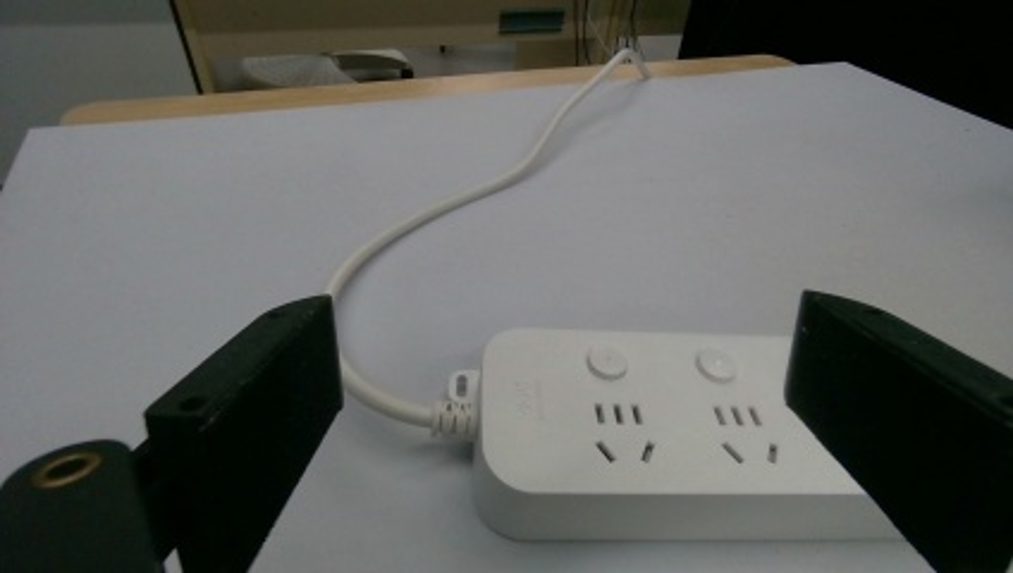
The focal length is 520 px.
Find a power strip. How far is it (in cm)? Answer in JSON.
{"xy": [646, 442], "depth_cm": 16.6}
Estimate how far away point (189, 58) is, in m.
1.21
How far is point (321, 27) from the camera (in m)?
1.31
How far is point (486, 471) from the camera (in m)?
0.16
